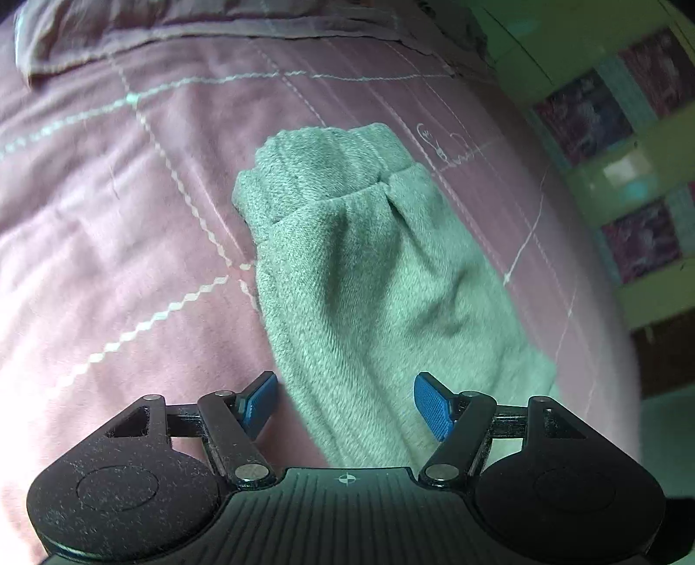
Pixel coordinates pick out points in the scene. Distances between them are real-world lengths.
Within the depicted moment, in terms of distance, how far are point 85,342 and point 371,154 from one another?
191 millimetres

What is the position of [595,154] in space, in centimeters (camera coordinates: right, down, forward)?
(125.1, -73.9, 117.1)

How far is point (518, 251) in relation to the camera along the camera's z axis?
1.320 feet

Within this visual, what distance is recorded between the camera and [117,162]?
0.454 feet

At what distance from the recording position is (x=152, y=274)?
135mm

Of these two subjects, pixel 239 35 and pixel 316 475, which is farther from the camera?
pixel 239 35

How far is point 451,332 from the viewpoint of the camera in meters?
0.227

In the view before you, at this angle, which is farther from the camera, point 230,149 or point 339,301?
point 230,149

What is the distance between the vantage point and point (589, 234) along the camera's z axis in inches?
36.92

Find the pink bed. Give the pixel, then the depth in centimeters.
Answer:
(109, 217), 12.9 centimeters

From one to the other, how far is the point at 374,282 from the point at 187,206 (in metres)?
0.113

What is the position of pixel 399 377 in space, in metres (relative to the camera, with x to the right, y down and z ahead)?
(0.032, 0.048, 0.197)

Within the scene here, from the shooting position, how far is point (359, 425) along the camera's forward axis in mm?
149

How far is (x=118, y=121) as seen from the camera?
14.2 cm

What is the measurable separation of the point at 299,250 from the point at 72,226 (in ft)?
0.394

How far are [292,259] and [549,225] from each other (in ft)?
1.948

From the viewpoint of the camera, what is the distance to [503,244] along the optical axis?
1.254ft

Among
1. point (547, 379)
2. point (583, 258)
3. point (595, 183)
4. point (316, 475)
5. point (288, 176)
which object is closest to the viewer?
point (316, 475)
